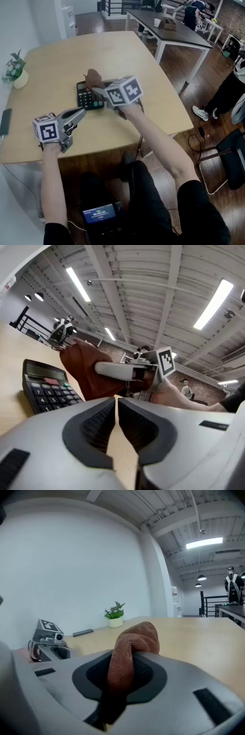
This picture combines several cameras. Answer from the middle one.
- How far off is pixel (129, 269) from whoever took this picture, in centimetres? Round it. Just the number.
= 139
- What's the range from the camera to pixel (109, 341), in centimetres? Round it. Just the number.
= 503
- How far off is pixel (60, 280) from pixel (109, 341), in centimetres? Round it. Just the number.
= 386
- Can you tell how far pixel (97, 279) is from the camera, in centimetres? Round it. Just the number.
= 158
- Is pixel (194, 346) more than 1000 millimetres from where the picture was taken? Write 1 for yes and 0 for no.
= 1
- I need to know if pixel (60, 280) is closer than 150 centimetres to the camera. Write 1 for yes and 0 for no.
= 0
